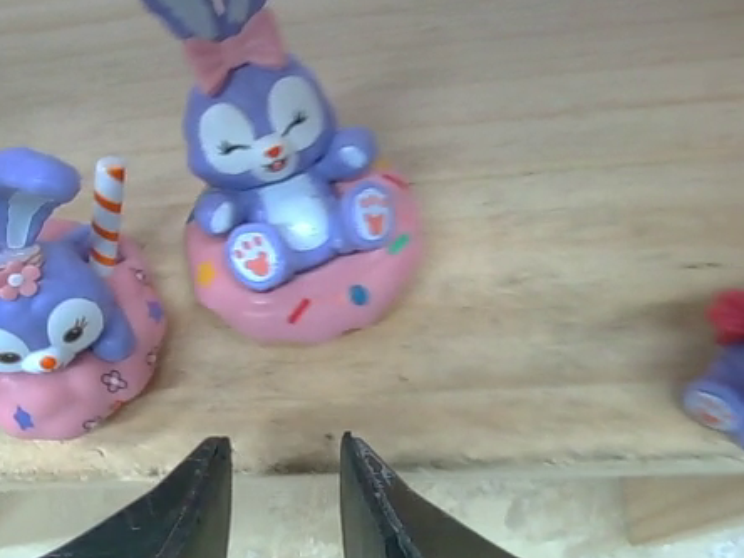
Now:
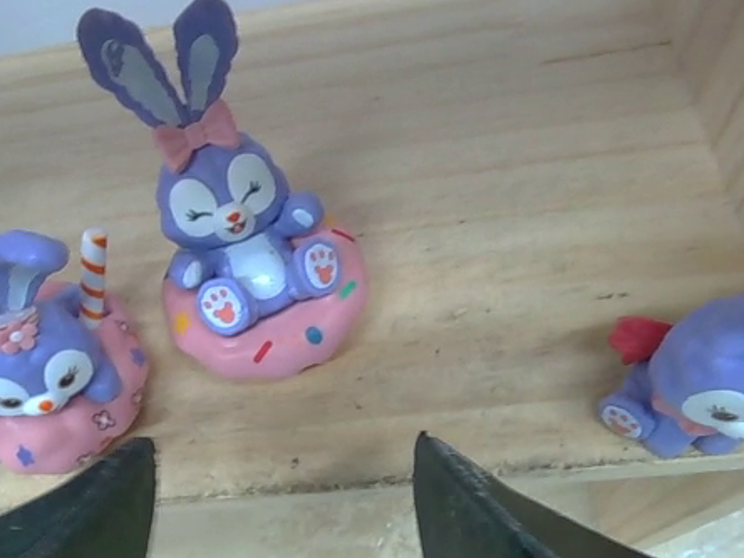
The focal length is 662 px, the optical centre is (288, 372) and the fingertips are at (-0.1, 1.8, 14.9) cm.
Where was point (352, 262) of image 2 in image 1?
[405, 212]
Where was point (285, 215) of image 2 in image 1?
[331, 154]
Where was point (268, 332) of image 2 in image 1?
[306, 289]
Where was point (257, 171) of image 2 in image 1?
[303, 99]
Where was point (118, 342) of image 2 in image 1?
[133, 293]
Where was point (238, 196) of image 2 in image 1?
[280, 128]
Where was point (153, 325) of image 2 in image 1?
[172, 276]
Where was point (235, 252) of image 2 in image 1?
[272, 194]
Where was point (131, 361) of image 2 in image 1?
[147, 315]
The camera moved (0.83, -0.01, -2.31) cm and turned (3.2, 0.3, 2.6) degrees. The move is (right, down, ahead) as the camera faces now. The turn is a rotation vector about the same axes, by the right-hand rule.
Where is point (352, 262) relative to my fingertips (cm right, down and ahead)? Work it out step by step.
Same point in image 1: (405, 212)
Lens distortion: small
Corrected for the turn = (405, 212) rotated by (-3.2, -0.3, -2.6) degrees = (394, 246)
Parallax in x = 394 - 352 = 42 px
Pixels from centre = 394 - 288 = 106 px
Depth = (focal length · move right - pixels from centre · move ahead) / parallax = (662 · 0.83 - 106 · (-2.31)) / 42 = (549.46 - (-244.86)) / 42 = 794.32 / 42 = 18.9 cm
Right of the camera = (x - centre x) · depth / focal length = (352 - 288) · 18.9 / 662 = 1.8 cm
Down from the camera = (y - centre y) · depth / focal length = (262 - 372) · 18.9 / 662 = -3.1 cm
Offset = (right, down, depth) - fingertips = (1.8, -3.1, 18.9) - (-0.1, 1.8, 14.9) = (1.9, -4.9, 4.0) cm
Is that point where the fingertips would close? no
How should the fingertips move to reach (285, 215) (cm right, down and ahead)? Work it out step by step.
Same point in image 1: (331, 154)
Lens distortion: small
Corrected for the turn = (331, 154) rotated by (-3.2, -0.3, -2.6) degrees = (318, 193)
Parallax in x = 318 - 285 = 33 px
Pixels from centre = 318 - 288 = 30 px
Depth = (focal length · move right - pixels from centre · move ahead) / parallax = (662 · 0.83 - 30 · (-2.31)) / 33 = (549.46 - (-69.3)) / 33 = 618.76 / 33 = 18.8 cm
Right of the camera = (x - centre x) · depth / focal length = (285 - 288) · 18.8 / 662 = -0.1 cm
Down from the camera = (y - centre y) · depth / focal length = (215 - 372) · 18.8 / 662 = -4.5 cm
Offset = (right, down, depth) - fingertips = (-0.1, -4.5, 18.8) - (-0.1, 1.8, 14.9) = (0.0, -6.3, 3.9) cm
Is that point where the fingertips would close? no
